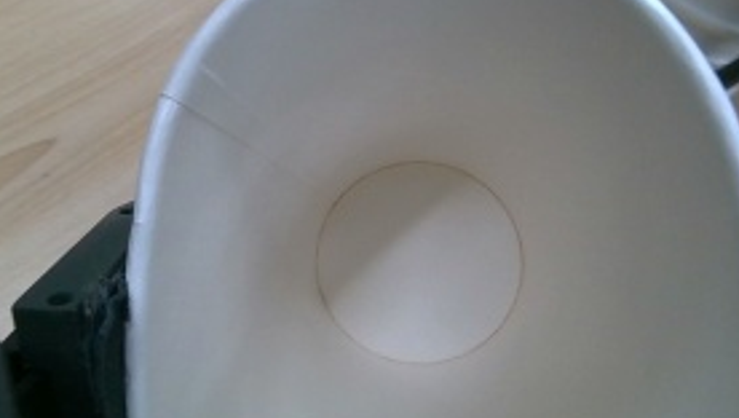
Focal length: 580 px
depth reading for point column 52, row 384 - 6.5 cm
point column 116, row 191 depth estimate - 20.1 cm
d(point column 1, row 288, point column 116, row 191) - 4.8 cm
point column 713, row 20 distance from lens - 16.2 cm
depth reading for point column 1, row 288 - 18.3 cm
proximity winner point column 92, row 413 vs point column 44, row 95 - point column 92, row 413
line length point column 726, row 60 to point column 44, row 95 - 22.4 cm
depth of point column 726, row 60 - 17.0 cm
